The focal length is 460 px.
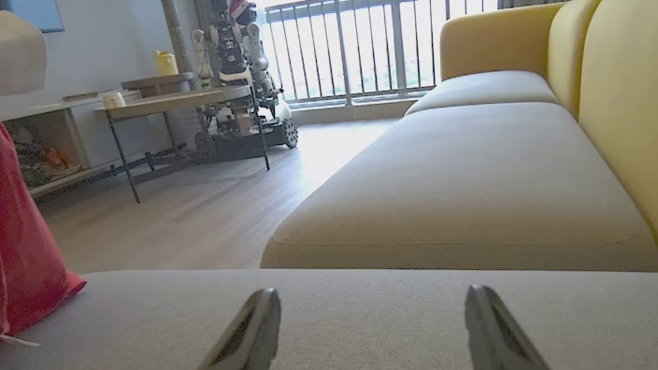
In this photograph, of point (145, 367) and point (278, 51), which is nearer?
point (145, 367)

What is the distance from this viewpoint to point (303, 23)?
13.580 feet

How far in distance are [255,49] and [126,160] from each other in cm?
105.0

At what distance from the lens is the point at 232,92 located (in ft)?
8.617

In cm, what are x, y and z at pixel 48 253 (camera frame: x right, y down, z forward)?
(-28.1, 7.0, 48.2)

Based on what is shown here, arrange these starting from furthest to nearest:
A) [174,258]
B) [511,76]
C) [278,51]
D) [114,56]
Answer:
[278,51]
[114,56]
[511,76]
[174,258]

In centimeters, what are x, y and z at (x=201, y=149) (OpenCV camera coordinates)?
(-83.3, -22.3, 317.9)

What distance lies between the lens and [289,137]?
10.392ft

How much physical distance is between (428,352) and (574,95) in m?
1.435

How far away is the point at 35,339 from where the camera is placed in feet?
1.426

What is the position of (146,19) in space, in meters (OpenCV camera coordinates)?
(-1.293, -1.176, 3.514)

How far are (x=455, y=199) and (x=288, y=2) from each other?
3821 millimetres

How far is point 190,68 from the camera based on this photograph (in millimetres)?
3571

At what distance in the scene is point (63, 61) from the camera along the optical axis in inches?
113.60

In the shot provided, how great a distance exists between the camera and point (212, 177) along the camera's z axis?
265.8 cm

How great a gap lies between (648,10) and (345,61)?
3.439 meters

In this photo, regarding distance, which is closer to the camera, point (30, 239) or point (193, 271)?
point (30, 239)

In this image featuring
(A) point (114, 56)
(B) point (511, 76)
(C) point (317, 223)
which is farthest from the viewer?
(A) point (114, 56)

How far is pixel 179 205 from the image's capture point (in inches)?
88.78

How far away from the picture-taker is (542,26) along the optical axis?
2.455m

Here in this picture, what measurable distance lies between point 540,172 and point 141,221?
1759mm

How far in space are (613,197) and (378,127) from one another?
2.823 m
